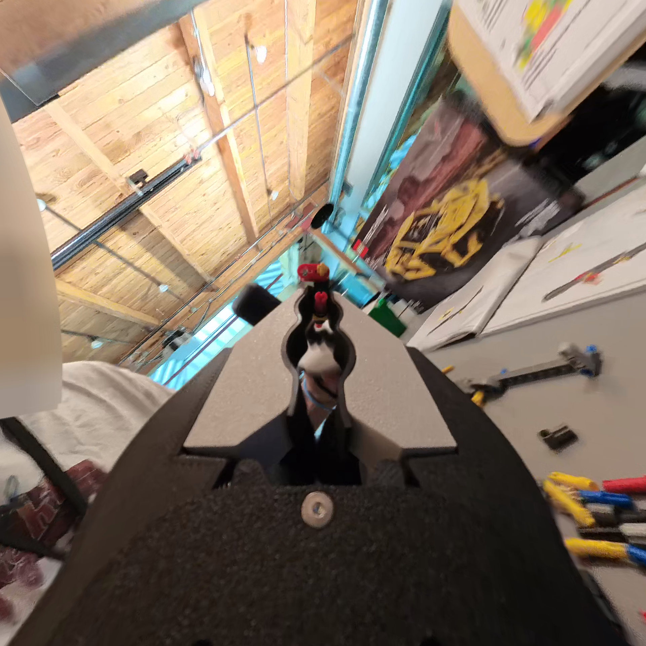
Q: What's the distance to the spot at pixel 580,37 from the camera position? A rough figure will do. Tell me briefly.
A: Along the camera's viewing axis, the spot at pixel 580,37 is 0.27 m out.
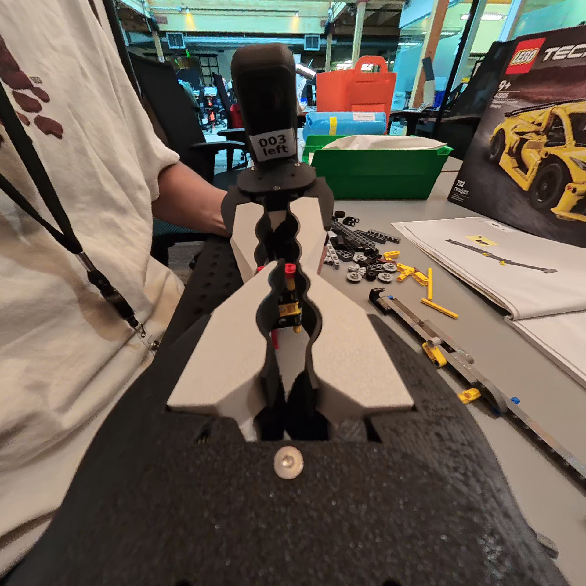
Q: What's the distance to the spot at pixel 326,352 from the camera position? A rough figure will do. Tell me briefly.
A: Along the camera's viewing axis, the spot at pixel 326,352 is 0.08 m out.
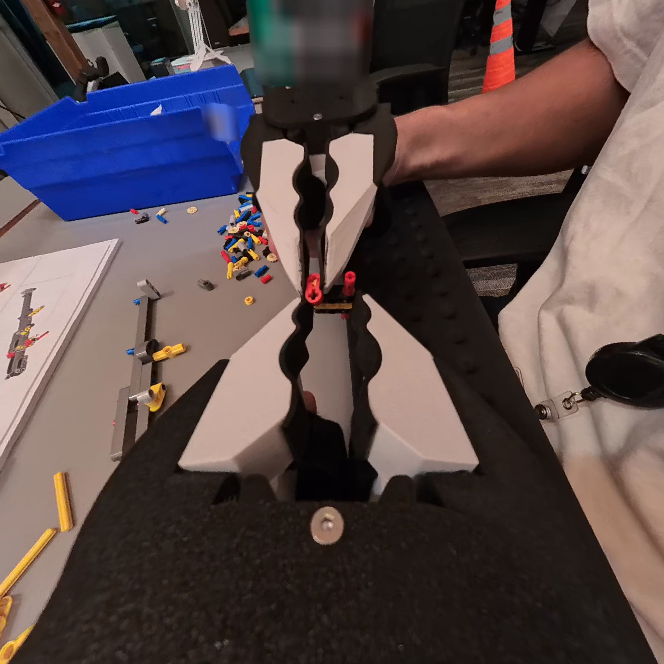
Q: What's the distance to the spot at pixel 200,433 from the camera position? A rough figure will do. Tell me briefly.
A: Along the camera's viewing axis, the spot at pixel 200,433 is 0.07 m out.
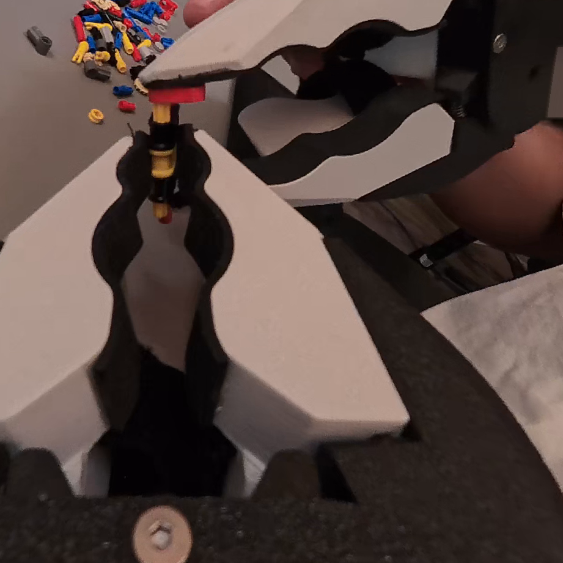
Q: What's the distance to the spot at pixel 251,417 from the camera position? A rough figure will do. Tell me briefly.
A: Along the camera's viewing axis, the spot at pixel 251,417 is 0.07 m out.
